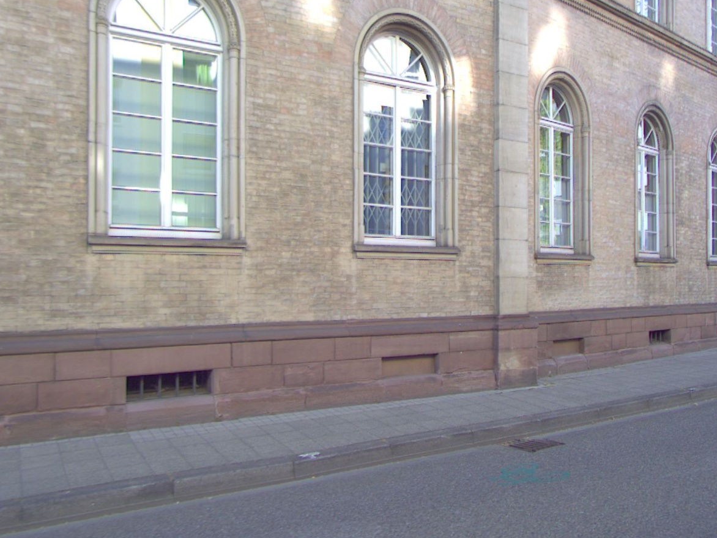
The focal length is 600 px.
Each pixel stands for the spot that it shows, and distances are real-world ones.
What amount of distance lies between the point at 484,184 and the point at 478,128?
0.74 metres

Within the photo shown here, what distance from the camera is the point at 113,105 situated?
6478 mm

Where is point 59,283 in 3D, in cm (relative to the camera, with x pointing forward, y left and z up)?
(562, 280, -12)

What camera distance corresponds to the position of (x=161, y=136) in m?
6.29

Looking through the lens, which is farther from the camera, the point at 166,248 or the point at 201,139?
the point at 201,139

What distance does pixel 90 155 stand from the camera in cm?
574

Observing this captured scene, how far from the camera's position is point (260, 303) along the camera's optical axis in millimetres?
6614

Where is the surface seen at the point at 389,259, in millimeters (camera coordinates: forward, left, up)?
(7397, -381, 112)

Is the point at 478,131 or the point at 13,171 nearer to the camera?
the point at 13,171

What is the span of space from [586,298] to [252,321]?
606 centimetres

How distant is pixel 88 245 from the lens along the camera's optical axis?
5731mm

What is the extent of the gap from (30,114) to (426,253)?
4.58 meters

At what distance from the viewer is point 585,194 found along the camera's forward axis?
32.9 ft

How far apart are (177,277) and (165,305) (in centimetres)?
30

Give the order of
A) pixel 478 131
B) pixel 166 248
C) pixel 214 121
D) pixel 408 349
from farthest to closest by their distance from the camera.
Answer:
pixel 478 131 → pixel 408 349 → pixel 214 121 → pixel 166 248

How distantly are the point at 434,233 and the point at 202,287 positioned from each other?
314 centimetres

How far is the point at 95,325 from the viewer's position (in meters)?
5.80

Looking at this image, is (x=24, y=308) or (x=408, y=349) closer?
(x=24, y=308)

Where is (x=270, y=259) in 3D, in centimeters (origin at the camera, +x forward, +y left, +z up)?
(663, 98, 11)

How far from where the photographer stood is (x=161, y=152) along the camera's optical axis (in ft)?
20.6

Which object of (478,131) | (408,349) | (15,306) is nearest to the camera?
(15,306)

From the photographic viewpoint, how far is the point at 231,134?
21.1 feet

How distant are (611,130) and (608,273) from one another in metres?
2.45
